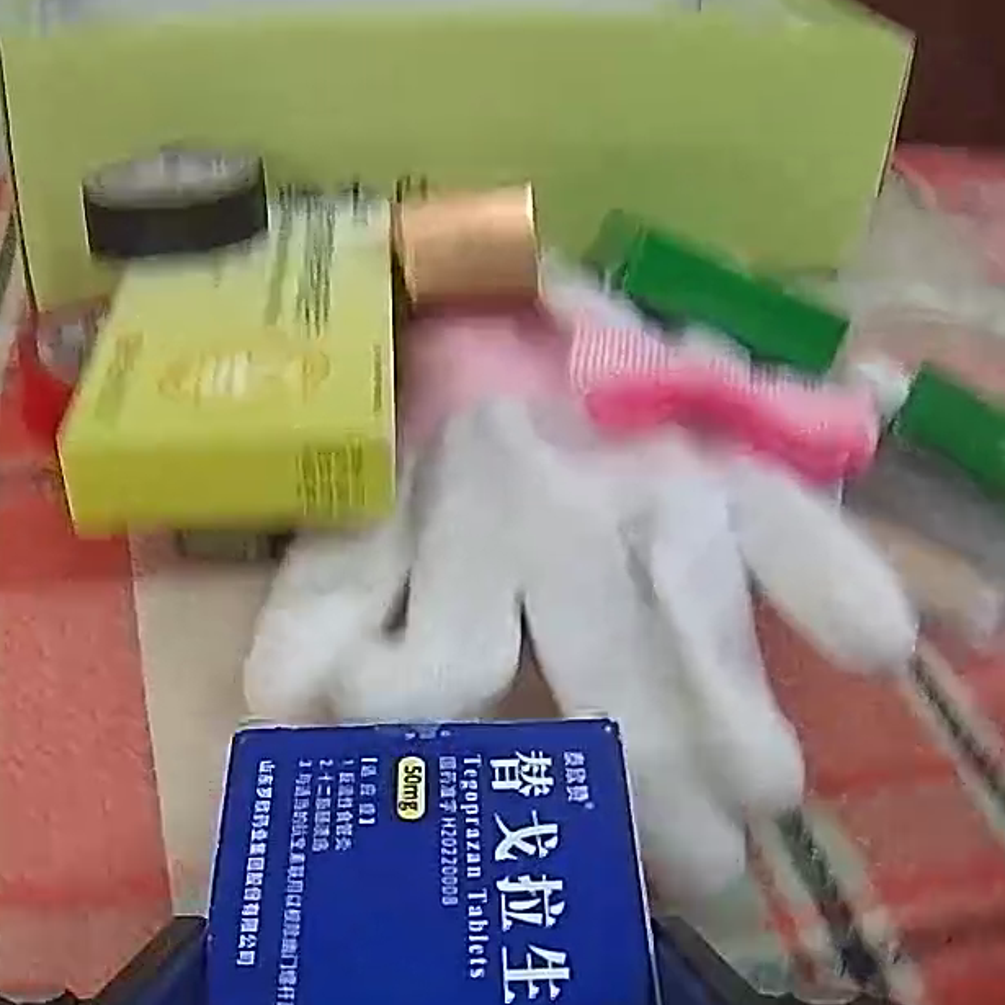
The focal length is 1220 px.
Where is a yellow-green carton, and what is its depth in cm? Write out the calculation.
Position in the image: (234, 393)
Opposite edges: (81, 367), (393, 365)
Span in the image = sqrt((393 - 81)**2 + (367 - 365)**2) = 312 px
Physical span ~ 6.7 cm
Depth = focal length * physical span / span in the image = 1220 * 6.7 / 312 = 26.2 cm
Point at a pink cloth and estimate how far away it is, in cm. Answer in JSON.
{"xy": [708, 393], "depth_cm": 24.0}
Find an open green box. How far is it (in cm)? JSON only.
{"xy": [446, 66], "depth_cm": 31.1}
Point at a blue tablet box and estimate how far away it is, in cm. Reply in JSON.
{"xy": [430, 981], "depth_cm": 13.5}
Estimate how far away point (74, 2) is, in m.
0.405
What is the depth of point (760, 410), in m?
0.238
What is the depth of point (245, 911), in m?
0.143
